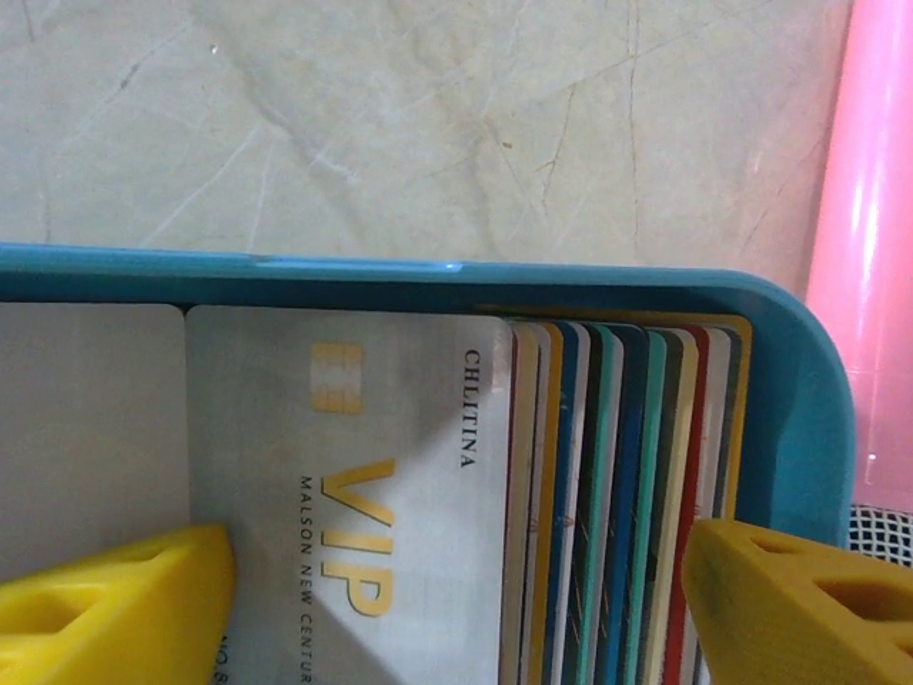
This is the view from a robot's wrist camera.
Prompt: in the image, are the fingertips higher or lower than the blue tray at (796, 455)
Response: lower

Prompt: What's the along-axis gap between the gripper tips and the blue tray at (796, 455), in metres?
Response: 0.019

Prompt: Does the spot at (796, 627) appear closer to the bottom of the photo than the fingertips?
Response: yes

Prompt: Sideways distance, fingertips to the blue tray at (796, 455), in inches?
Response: right: 2.6

